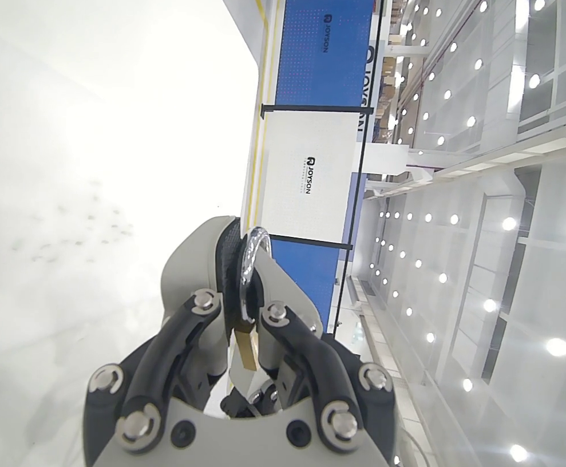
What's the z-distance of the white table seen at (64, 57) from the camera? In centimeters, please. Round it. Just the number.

17

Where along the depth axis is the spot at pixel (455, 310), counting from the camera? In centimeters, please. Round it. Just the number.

547

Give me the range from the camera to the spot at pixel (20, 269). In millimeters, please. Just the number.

162

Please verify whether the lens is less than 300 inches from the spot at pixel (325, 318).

Yes

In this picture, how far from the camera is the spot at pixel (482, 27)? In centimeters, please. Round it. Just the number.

494

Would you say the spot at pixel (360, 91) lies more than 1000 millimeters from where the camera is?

Yes

